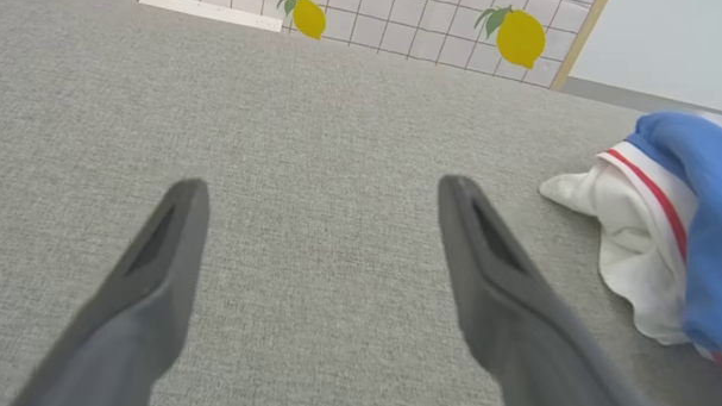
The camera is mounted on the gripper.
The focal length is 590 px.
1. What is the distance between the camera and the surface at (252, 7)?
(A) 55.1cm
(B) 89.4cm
B
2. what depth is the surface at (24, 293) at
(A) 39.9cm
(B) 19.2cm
B
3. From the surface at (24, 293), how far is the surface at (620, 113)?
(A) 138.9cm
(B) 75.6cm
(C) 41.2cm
C
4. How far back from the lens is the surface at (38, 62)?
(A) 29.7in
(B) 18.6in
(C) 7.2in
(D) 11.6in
D
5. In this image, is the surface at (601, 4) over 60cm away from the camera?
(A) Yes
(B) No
A
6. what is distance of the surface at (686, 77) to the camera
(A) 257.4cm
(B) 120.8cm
B
